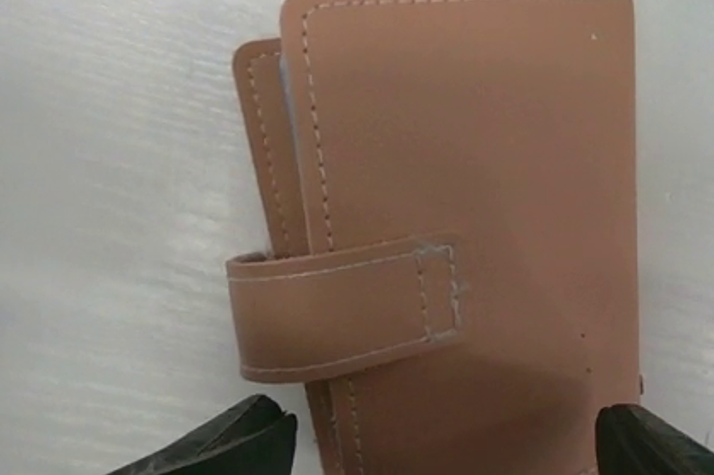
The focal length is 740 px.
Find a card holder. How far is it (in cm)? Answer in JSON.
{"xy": [431, 300], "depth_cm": 13.3}
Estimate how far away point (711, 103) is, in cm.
16.4
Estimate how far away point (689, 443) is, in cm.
11.3
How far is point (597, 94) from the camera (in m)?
0.141
